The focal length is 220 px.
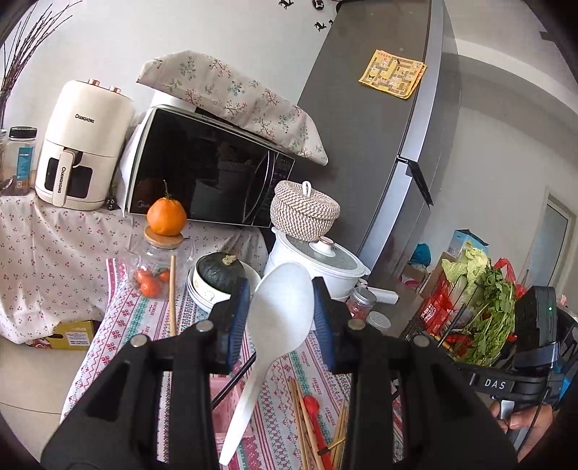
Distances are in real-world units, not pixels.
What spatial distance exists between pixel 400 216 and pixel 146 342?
71.9 centimetres

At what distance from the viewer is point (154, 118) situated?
361 millimetres

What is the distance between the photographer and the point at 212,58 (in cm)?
36.4

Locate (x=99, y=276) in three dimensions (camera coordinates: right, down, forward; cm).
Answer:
(-47.2, 12.8, 43.4)

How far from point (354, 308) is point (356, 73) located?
0.859m

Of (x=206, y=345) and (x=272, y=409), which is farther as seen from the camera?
(x=272, y=409)

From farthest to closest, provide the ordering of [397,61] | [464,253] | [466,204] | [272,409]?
[466,204]
[397,61]
[464,253]
[272,409]

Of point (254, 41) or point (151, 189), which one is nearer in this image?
point (151, 189)

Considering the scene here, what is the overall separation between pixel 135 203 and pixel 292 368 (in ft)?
1.538

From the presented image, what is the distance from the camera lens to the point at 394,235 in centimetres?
67.9

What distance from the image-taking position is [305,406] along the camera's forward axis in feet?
0.900

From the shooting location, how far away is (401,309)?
1631 mm

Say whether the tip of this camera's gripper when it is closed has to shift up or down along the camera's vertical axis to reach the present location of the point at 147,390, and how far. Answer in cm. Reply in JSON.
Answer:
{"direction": "down", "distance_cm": 1.7}

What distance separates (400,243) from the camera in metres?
0.814

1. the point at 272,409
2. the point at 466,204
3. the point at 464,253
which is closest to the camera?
the point at 272,409

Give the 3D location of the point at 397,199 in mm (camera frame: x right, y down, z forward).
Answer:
(364, -86, 614)

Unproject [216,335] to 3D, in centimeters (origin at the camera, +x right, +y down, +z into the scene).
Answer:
(-2.3, 4.0, 7.3)

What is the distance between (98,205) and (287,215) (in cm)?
47.2

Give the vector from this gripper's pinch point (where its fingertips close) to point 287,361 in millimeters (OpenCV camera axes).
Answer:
(15, 220, 238)

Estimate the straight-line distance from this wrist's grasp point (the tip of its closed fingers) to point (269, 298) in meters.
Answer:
0.010

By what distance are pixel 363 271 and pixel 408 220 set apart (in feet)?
1.445

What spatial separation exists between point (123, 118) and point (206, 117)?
210 mm

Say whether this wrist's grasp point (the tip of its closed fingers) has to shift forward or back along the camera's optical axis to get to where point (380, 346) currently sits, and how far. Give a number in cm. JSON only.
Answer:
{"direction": "back", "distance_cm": 6.9}

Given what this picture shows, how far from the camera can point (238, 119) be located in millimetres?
476

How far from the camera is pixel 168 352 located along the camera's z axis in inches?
2.54

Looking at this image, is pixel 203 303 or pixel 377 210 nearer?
pixel 203 303

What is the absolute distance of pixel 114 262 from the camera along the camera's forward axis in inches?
17.05
